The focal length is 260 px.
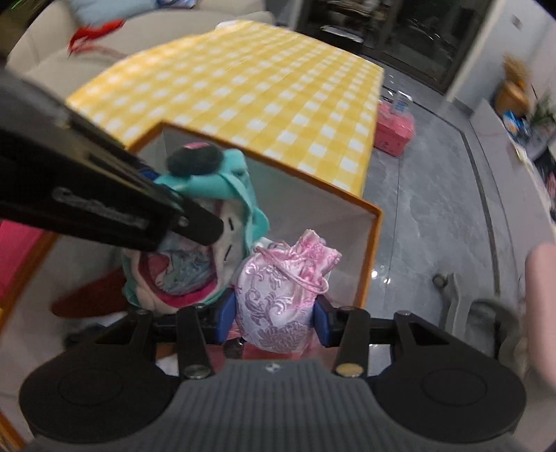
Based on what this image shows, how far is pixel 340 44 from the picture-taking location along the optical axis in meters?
1.856

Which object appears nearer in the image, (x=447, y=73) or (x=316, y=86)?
(x=316, y=86)

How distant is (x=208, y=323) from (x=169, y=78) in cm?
55.8

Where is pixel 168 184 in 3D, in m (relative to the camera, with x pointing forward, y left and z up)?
(0.125, 0.056, 0.026)

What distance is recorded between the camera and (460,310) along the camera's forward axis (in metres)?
0.644

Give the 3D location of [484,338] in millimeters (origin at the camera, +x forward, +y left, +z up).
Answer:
(695, -796, -398)

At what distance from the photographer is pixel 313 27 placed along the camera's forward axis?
6.338ft

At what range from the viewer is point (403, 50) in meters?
1.907

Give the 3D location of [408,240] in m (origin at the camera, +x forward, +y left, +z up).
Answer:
(0.873, -0.487, -0.022)

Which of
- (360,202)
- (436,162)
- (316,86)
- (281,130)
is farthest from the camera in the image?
(436,162)

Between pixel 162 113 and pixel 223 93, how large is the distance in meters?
0.126

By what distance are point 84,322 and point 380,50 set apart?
283.5 centimetres

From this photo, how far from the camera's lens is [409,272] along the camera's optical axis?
0.804 m

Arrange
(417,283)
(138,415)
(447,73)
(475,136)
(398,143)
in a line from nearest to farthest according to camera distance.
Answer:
(138,415)
(417,283)
(398,143)
(475,136)
(447,73)

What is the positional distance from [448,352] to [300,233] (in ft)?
0.681

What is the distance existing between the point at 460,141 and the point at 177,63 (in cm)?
187.4

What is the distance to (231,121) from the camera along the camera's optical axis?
0.395 meters

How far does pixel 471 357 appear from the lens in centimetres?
4.9

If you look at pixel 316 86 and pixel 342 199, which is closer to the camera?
pixel 342 199

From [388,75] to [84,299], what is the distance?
2.461m

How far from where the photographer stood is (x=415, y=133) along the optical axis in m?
1.319

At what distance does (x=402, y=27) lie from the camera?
1.699 meters

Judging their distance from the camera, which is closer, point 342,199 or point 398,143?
point 342,199
